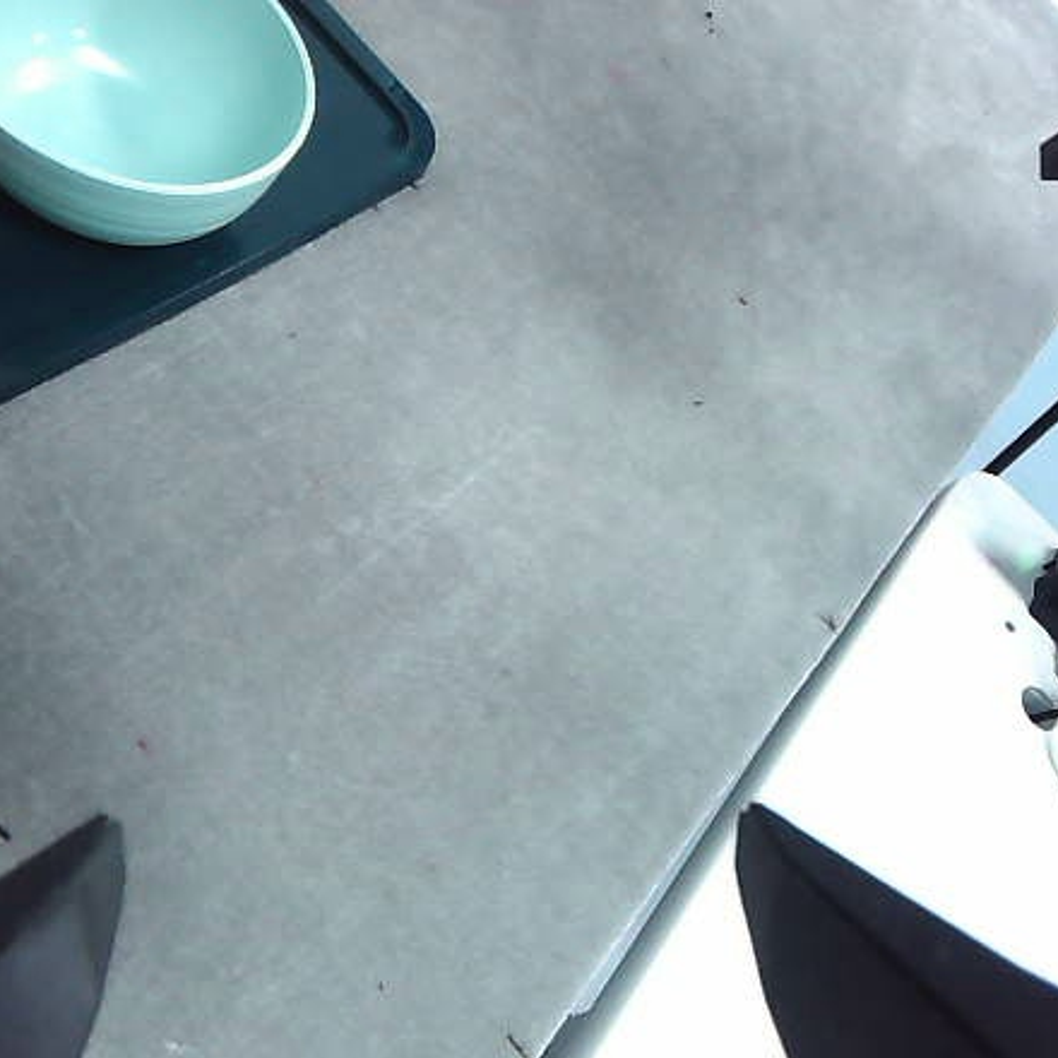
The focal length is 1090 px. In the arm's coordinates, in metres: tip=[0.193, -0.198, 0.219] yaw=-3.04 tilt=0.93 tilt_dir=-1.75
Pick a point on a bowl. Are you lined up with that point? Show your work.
Bowl: at (119, 111)
Going straight down, the gripper lands at: (175, 1054)
Offset right in the image ≈ -0.059 m
Offset up in the image ≈ 0.314 m
Image right, in the arm's axes = (cos(yaw), sin(yaw)) = (cos(-3.04), sin(-3.04)) = (-0.995, -0.101)
Image up, in the arm's axes = (-sin(yaw), cos(yaw)) = (0.101, -0.995)
Move = offset right × image right + offset up × image up = -0.059 × (-0.995, -0.101) + 0.314 × (0.101, -0.995) = (0.090, -0.306) m
Target = tip + move = (0.193, -0.198) + (0.090, -0.306) = (0.283, -0.504) m
Length of the move = √(0.090² + (-0.306)²) = 0.319 m
Lined up (within 0.02 m)? 0.319 ≥ 0.02, so no
